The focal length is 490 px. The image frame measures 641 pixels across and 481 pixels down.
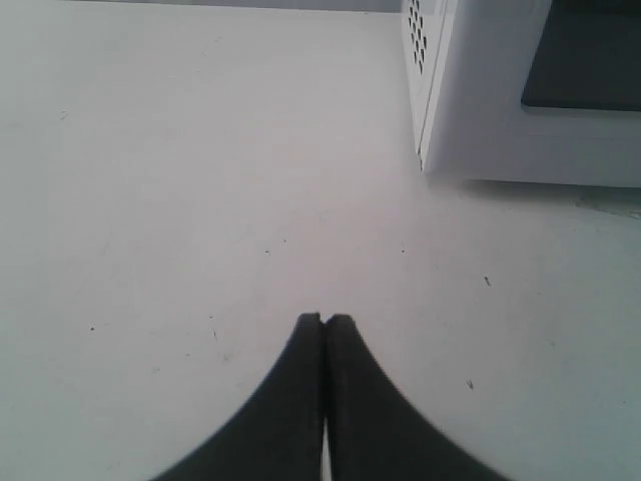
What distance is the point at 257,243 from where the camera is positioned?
0.326 m

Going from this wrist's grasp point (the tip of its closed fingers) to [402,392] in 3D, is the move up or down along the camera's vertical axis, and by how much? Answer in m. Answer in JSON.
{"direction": "down", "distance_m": 0.055}

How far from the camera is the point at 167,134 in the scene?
1.383 ft

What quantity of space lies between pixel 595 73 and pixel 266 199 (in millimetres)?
231

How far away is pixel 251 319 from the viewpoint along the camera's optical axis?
278mm

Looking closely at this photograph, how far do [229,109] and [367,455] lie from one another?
0.426 m

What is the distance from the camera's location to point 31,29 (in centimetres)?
57.6

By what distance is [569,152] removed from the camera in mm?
346

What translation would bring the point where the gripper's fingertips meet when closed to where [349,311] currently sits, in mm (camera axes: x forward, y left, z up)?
(166, -16, -22)

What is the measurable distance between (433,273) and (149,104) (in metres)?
0.305

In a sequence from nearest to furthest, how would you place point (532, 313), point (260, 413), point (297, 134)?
point (260, 413) < point (532, 313) < point (297, 134)

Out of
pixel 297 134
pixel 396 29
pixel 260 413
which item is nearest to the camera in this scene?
pixel 260 413

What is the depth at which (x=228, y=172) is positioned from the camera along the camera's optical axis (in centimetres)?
38.4

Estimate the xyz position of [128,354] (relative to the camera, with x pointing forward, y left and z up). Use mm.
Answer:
(258, 99, -70)

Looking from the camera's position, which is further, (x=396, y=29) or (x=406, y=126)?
(x=396, y=29)

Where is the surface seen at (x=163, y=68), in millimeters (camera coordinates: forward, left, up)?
(516, 162, 156)

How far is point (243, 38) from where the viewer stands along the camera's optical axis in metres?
0.590

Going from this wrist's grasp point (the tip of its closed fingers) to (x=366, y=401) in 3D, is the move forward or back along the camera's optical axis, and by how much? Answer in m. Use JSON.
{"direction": "back", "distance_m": 0.041}

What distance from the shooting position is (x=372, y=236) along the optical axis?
0.336 m

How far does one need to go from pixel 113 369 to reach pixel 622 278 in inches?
12.00

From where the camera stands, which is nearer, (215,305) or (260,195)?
(215,305)

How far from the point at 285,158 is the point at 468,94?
0.499ft

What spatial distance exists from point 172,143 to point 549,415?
32.9 centimetres

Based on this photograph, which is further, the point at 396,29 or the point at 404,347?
the point at 396,29

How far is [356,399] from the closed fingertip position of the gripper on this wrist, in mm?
40

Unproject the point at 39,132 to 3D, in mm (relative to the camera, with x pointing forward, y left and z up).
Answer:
(414, 232, 71)

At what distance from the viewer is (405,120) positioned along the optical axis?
0.460m
